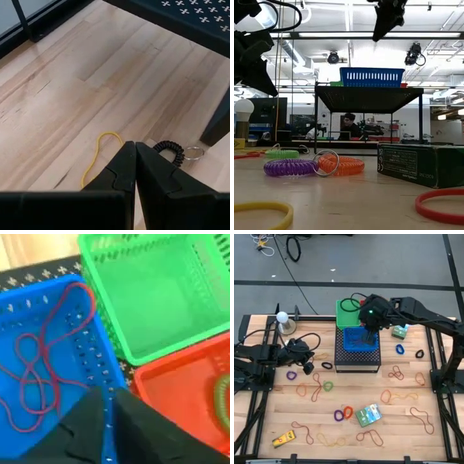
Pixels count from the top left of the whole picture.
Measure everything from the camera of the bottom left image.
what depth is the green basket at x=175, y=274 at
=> about 0.320 m
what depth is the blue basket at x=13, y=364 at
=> about 0.245 m
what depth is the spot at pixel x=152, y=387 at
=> about 0.282 m
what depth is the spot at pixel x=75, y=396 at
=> about 0.256 m
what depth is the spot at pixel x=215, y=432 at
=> about 0.294 m
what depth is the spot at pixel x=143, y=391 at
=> about 0.219 m
